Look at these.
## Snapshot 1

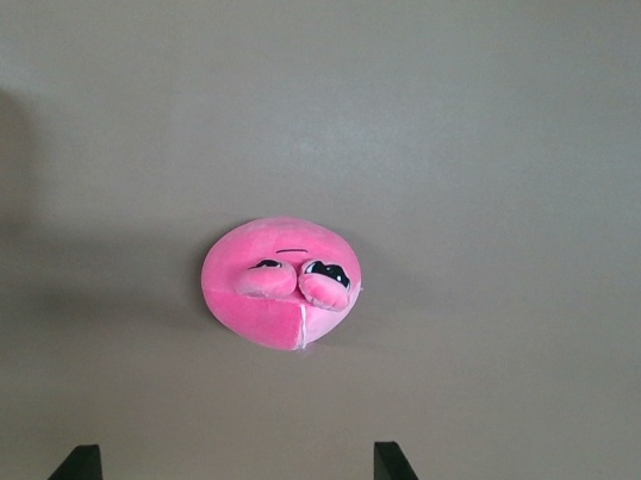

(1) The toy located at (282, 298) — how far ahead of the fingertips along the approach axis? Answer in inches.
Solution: 12.2 inches
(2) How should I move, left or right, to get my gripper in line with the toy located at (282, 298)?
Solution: right
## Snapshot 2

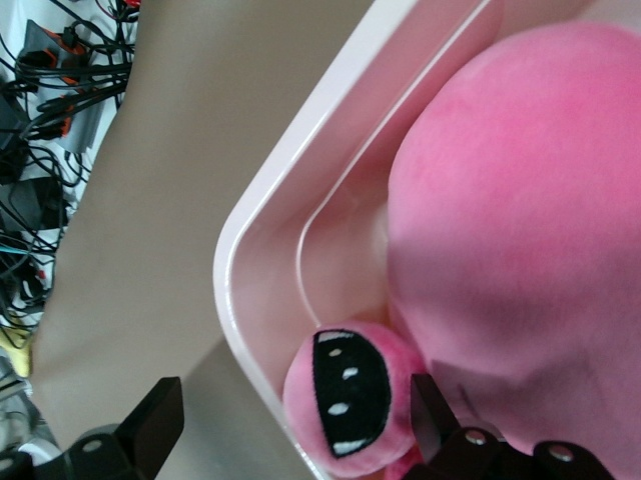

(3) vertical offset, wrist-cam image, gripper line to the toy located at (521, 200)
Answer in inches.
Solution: up 3.0 inches
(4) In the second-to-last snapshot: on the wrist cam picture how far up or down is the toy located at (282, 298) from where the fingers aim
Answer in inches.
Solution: up 0.4 inches
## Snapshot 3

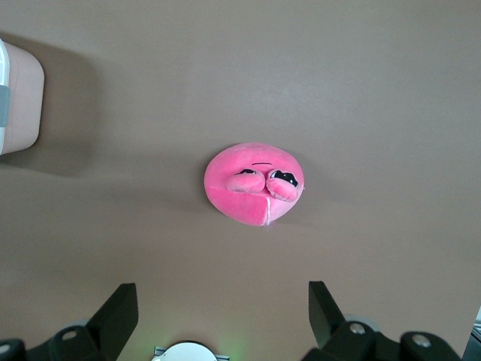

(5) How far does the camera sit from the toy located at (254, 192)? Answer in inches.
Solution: 17.6 inches
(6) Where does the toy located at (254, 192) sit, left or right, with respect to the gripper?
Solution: right
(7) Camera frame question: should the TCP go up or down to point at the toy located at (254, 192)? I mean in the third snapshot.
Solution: up
